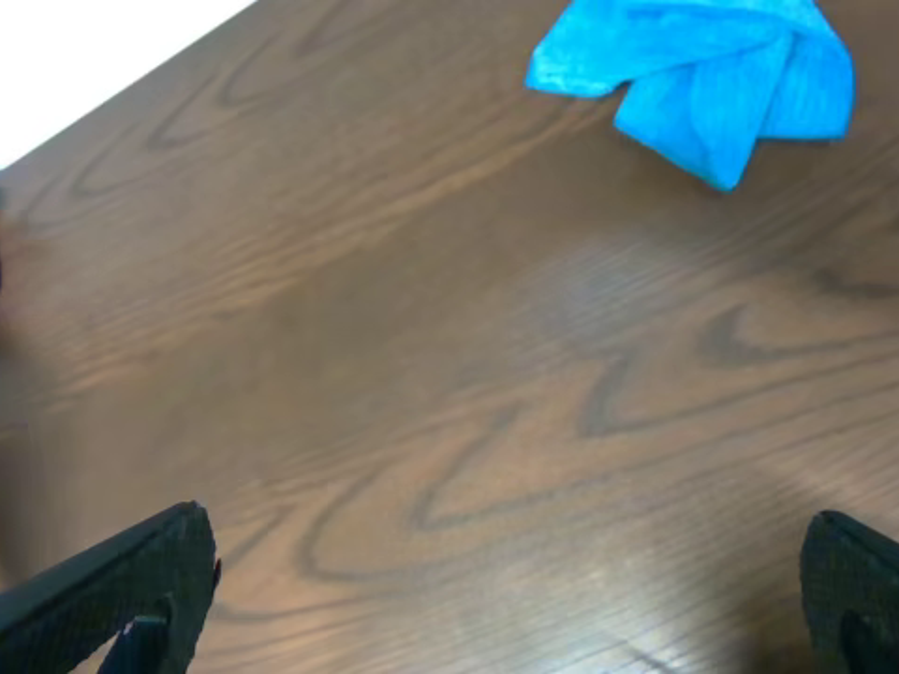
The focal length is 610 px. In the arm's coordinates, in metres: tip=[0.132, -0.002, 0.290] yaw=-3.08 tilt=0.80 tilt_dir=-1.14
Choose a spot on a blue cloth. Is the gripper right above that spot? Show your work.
Blue cloth: at (735, 66)
Spot straight below the gripper: (679, 535)
Error right in the picture ≈ 0.063 m
Error up in the picture ≈ 0.300 m
Picture right, in the arm's axes = (cos(yaw), sin(yaw)) = (cos(-3.08), sin(-3.08)) = (-0.998, -0.062)
Picture up, in the arm's axes = (-sin(yaw), cos(yaw)) = (0.062, -0.998)
Move = error right × picture right + error up × picture up = 0.063 × (-0.998, -0.062) + 0.300 × (0.062, -0.998) = (-0.044, -0.303) m
Goal = tip + move = (0.132, -0.002) + (-0.044, -0.303) = (0.088, -0.305) m
Length of the move = √((-0.044)² + (-0.303)²) = 0.306 m
Lined up (within 0.02 m)? 0.306 ≥ 0.02, so no
